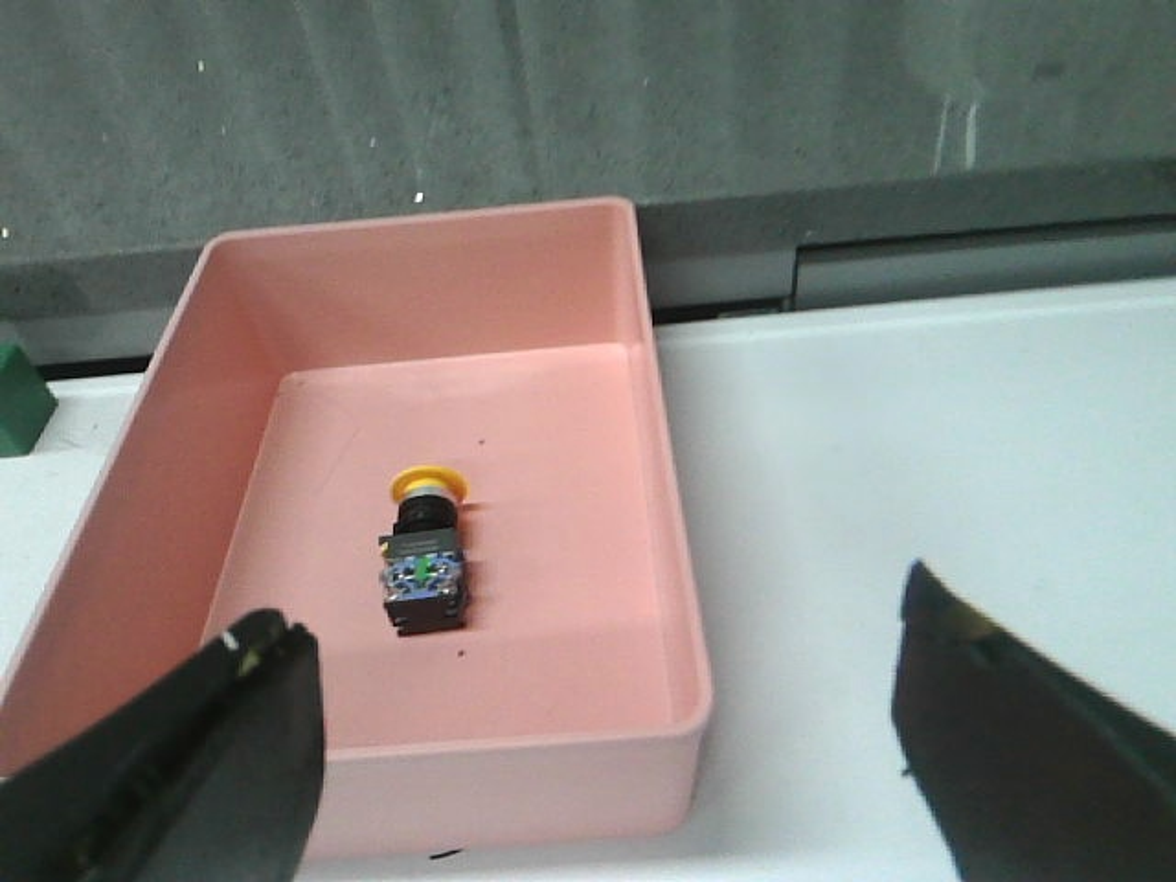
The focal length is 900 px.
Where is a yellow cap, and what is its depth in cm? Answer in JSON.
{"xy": [423, 476], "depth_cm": 45.6}
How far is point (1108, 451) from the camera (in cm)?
47.7
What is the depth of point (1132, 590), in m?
0.418
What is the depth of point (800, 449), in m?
0.496
